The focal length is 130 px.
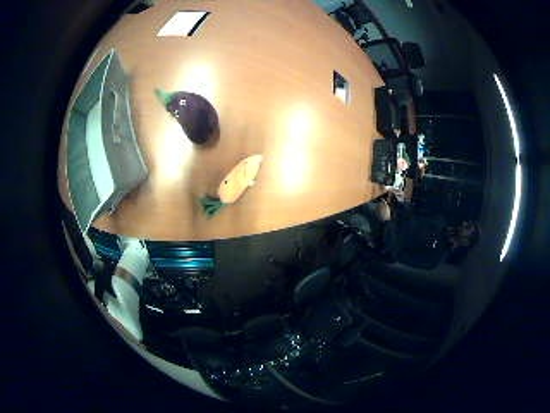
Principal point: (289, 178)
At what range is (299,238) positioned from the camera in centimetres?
170.9

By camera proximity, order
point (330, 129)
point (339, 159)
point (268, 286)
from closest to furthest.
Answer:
point (330, 129) < point (339, 159) < point (268, 286)

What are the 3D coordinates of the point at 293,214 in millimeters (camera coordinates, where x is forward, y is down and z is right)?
(490, 155, 21)

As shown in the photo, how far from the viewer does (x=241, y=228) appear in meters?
0.379

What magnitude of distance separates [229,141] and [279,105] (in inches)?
8.25

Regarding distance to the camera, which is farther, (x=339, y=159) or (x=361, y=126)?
(x=361, y=126)

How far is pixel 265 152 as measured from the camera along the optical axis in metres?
0.399

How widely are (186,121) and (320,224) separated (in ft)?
6.826

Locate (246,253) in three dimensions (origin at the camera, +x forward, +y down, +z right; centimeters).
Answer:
(126.6, 90.0, -47.1)

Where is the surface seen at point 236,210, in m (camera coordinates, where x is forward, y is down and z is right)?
(0.366, 0.110, -0.159)

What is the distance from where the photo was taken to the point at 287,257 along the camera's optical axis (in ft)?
5.286

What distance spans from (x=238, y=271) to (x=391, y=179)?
1857 mm

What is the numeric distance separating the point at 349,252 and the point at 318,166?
1509 mm

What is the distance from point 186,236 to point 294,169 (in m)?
0.425

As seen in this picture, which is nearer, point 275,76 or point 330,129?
point 275,76

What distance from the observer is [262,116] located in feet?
1.233

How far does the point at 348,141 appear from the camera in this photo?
63.7 cm

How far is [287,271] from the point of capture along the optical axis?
163.4cm

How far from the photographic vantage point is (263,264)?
140.0 centimetres

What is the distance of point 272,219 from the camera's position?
0.440m

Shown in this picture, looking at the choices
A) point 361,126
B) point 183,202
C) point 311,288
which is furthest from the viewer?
point 311,288

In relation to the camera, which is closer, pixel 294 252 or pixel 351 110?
pixel 351 110

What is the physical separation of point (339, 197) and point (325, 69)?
0.663m
